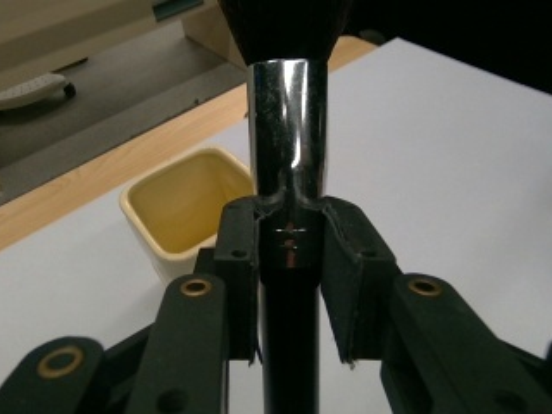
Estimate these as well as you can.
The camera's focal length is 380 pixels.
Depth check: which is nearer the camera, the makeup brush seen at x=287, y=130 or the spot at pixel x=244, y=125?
The makeup brush seen at x=287, y=130
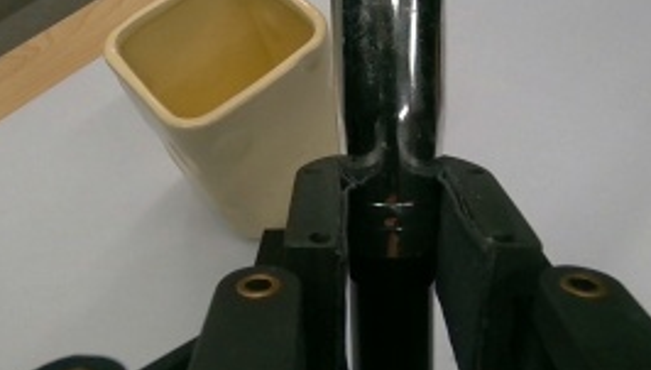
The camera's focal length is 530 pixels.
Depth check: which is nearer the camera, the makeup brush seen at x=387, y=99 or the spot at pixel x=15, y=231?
The makeup brush seen at x=387, y=99
